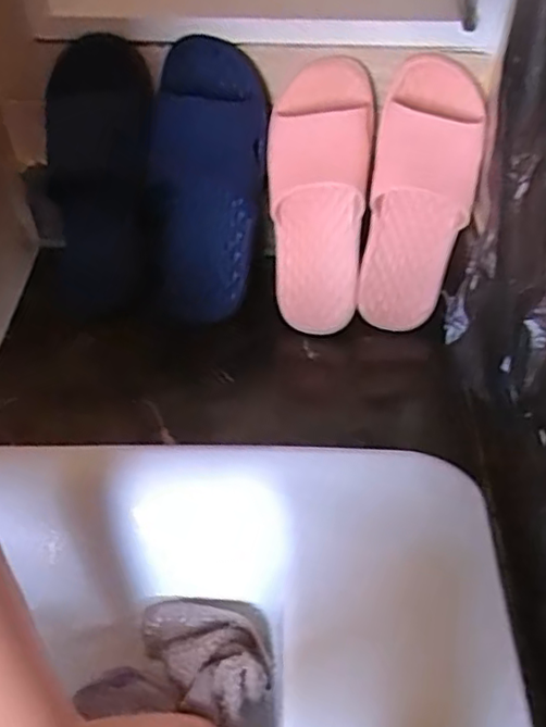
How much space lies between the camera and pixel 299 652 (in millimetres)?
407

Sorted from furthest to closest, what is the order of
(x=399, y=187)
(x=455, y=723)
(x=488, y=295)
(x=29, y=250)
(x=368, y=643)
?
(x=29, y=250) → (x=399, y=187) → (x=488, y=295) → (x=368, y=643) → (x=455, y=723)

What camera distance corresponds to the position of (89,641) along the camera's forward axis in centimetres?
48.3

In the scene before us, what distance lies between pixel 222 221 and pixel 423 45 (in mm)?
255

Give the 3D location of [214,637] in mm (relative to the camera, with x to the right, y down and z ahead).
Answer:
(-41, 192, 473)

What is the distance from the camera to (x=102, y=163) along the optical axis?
73.9 centimetres

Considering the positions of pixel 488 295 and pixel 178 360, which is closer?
pixel 488 295

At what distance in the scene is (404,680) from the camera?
400mm

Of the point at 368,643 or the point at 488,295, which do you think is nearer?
the point at 368,643

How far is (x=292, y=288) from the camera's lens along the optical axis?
28.52 inches

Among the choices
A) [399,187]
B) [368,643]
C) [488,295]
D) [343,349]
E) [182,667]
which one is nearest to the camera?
[368,643]

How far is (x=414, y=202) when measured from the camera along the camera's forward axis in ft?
2.218

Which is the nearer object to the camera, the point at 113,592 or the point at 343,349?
the point at 113,592

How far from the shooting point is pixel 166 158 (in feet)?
2.339

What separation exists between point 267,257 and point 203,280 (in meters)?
0.091

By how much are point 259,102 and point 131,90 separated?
0.446 ft

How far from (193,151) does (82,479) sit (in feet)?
1.185

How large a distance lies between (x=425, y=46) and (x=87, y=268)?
44.7 cm

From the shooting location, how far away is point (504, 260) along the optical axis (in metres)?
0.440

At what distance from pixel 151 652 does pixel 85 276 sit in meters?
0.493

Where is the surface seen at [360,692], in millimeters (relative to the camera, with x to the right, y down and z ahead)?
(51, 193, 397)

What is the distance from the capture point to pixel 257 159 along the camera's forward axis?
676 millimetres

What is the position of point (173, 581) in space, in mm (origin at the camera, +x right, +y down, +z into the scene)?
(-73, 161, 497)
